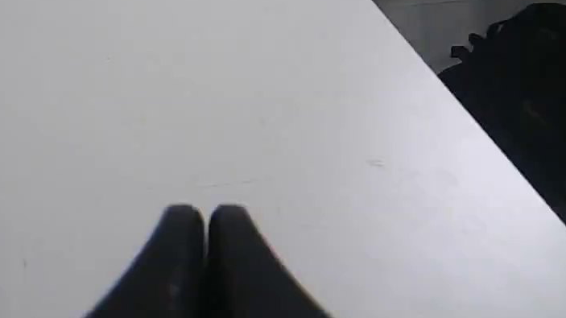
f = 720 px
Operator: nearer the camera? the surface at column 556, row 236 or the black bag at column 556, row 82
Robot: The surface at column 556, row 236.
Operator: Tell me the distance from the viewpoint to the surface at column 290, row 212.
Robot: 37.7 cm.
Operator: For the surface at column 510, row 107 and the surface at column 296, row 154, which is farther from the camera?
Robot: The surface at column 510, row 107.
